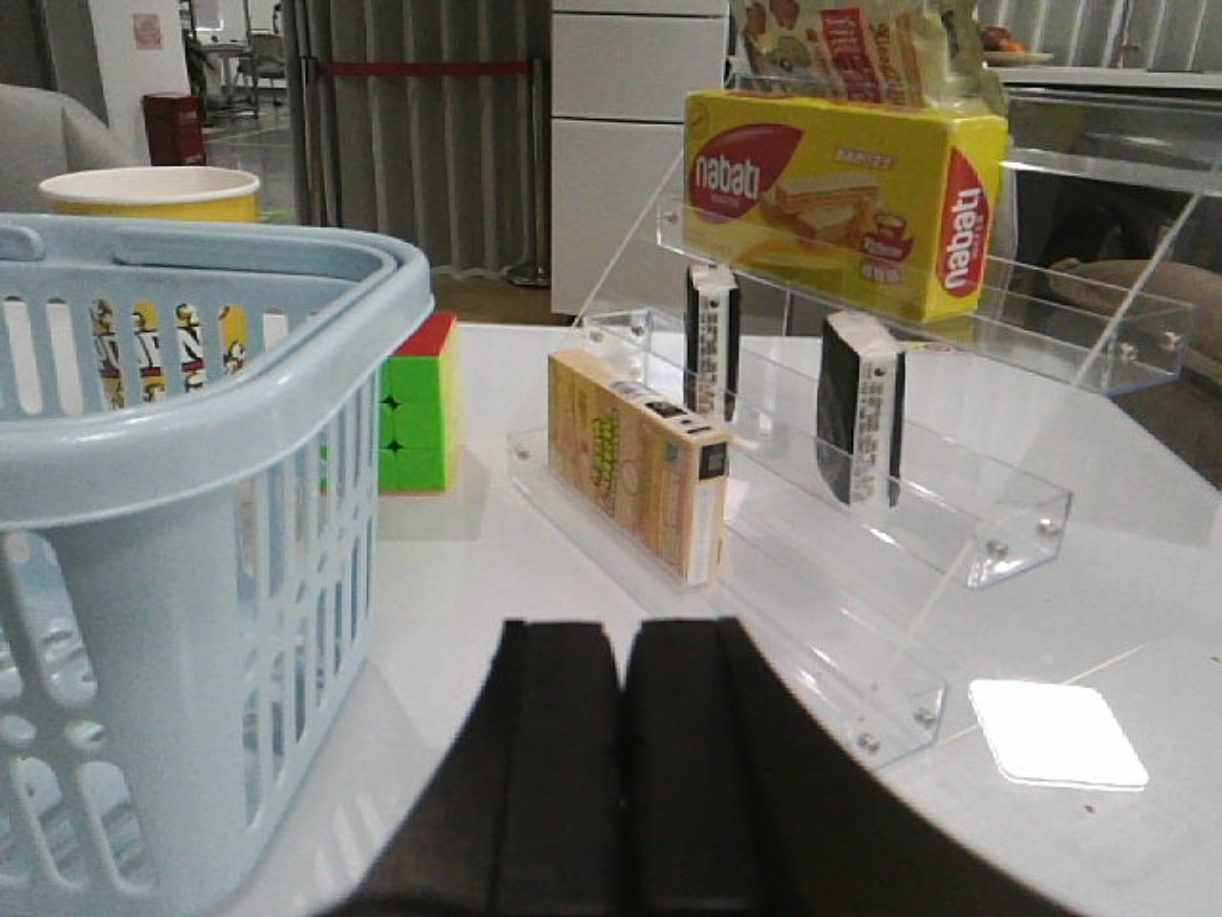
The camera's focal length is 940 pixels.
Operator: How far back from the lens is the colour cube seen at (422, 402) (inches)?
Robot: 21.8 in
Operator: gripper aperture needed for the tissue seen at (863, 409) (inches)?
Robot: 1.5 in
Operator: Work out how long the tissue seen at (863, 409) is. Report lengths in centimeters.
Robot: 8.3 cm
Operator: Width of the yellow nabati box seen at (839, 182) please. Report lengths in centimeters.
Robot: 9.0 cm
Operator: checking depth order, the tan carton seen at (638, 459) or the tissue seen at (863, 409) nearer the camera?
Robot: the tissue
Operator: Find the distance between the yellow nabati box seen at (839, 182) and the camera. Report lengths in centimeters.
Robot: 45.9 cm
